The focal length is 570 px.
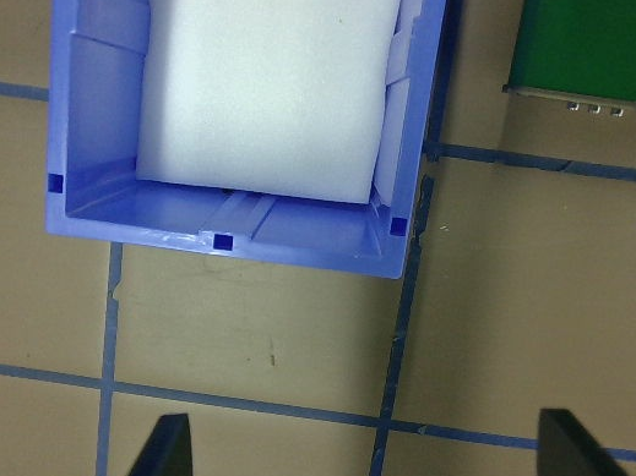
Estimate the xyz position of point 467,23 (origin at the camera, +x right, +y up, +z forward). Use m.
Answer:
(0.109, 0.157, 0.411)

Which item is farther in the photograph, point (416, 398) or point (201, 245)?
point (416, 398)

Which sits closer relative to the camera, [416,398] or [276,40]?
[276,40]

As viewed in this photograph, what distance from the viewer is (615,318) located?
0.459 m

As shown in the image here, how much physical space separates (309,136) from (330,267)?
4.78 inches

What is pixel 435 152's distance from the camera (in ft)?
1.422

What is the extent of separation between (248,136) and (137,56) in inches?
3.59

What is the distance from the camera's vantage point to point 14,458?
20.18 inches

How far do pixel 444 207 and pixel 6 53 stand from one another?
14.08 inches

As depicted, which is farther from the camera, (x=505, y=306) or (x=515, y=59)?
(x=505, y=306)

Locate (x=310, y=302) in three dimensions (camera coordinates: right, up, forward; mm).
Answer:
(-6, -53, 466)

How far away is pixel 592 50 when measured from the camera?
1.136 feet

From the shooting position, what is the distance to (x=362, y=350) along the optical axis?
0.474 m

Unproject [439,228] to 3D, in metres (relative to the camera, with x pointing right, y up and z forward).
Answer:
(0.096, 0.008, 0.447)

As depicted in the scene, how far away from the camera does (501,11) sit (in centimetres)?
40.8

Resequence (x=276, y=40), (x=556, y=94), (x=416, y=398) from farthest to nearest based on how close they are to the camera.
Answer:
1. (x=416, y=398)
2. (x=276, y=40)
3. (x=556, y=94)

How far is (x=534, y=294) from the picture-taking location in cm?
45.6

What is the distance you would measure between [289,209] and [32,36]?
0.240 meters

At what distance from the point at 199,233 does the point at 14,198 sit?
0.225 m

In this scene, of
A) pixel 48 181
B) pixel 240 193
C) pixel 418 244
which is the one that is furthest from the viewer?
pixel 418 244

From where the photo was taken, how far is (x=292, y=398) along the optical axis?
48.7 cm

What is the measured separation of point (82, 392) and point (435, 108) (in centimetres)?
37.9

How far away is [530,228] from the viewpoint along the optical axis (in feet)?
1.458
